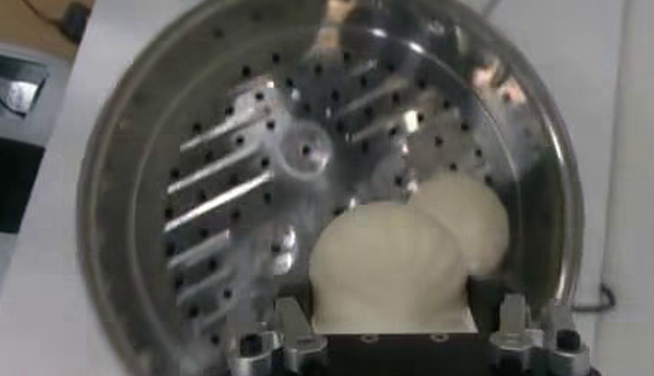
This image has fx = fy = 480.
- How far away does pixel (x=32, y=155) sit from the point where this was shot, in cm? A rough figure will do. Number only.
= 98
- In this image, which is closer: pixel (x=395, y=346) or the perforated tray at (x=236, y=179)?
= pixel (x=395, y=346)
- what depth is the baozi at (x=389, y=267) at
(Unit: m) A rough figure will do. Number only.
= 0.23
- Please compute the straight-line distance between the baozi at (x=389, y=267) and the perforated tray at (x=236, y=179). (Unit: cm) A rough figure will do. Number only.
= 16
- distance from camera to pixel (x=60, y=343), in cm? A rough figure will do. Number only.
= 47
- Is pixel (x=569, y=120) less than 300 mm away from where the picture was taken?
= no
